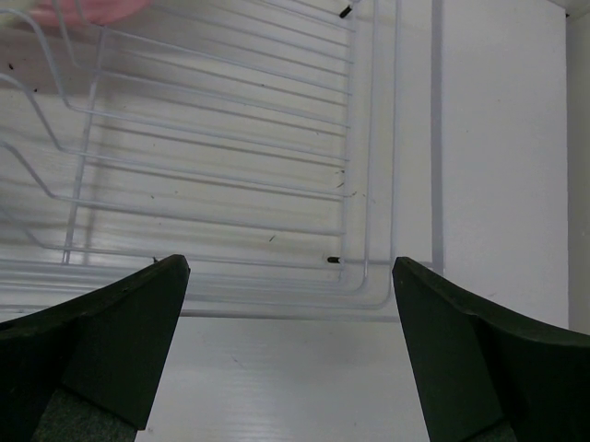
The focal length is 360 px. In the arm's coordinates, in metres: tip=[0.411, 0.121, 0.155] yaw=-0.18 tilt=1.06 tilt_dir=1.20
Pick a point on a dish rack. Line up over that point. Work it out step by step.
Dish rack: pixel (216, 133)
Going straight down, the gripper lands at: (239, 270)
Gap right in the picture ≈ -0.023 m
Gap up in the picture ≈ 0.107 m
Picture right, in the arm's axes = (cos(yaw), sin(yaw)) = (cos(-0.18), sin(-0.18)) = (0.984, -0.179)
Picture up, in the arm's axes = (-sin(yaw), cos(yaw)) = (0.179, 0.984)
Move = gap right * picture right + gap up * picture up = -0.023 * (0.984, -0.179) + 0.107 * (0.179, 0.984) = (-0.003, 0.109) m
Target = tip + move = (0.411, 0.121) + (-0.003, 0.109) = (0.408, 0.230) m
Length of the move = sqrt((-0.003)^2 + 0.109^2) = 0.109 m
Lined up already (within 0.02 m)? 0.109 >= 0.02, so no
